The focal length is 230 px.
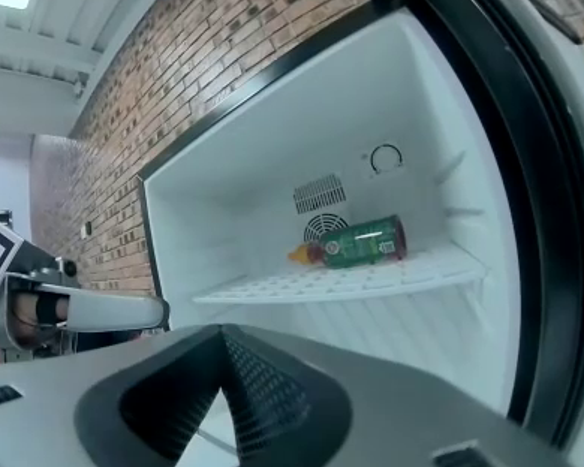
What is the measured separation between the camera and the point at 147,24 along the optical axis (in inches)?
28.86

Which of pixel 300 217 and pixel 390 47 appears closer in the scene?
pixel 390 47

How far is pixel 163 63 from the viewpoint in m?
0.708

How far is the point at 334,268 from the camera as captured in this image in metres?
0.330

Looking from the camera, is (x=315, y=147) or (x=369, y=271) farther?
(x=315, y=147)

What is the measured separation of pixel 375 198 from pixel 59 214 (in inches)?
111.69

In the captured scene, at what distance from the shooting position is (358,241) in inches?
11.96

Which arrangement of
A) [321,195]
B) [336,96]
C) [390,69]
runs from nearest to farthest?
[390,69]
[336,96]
[321,195]

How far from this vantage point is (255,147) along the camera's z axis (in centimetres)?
28.1

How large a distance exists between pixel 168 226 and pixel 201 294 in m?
0.125

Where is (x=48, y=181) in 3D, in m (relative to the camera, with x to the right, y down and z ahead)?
(-3.125, -0.621, 1.779)

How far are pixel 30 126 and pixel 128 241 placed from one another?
1.779 meters

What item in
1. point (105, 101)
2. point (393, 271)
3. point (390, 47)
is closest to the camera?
point (390, 47)

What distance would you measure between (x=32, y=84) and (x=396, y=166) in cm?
258.9

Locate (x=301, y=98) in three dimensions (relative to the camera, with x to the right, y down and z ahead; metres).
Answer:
(0.016, -0.133, 0.206)

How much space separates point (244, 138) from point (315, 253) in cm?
19.4

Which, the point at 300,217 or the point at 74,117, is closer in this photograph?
the point at 300,217

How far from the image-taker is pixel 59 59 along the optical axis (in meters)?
0.737

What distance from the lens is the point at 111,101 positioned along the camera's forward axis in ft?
3.021

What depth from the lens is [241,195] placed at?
43.8 centimetres

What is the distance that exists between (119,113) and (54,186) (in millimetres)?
1893

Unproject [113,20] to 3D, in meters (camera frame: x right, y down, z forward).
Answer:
(-1.037, -1.388, 0.751)

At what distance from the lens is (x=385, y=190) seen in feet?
1.144
